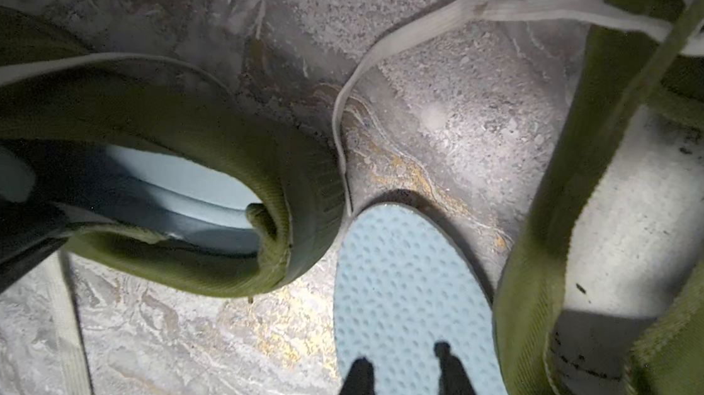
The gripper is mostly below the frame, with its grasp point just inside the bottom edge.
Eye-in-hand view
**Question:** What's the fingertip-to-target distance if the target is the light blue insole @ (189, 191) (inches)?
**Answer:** about 5.6 inches

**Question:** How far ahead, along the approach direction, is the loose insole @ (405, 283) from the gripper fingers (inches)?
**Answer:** about 3.4 inches

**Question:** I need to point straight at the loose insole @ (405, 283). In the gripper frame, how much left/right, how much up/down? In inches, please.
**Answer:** left 0.1 inches / down 2.2 inches

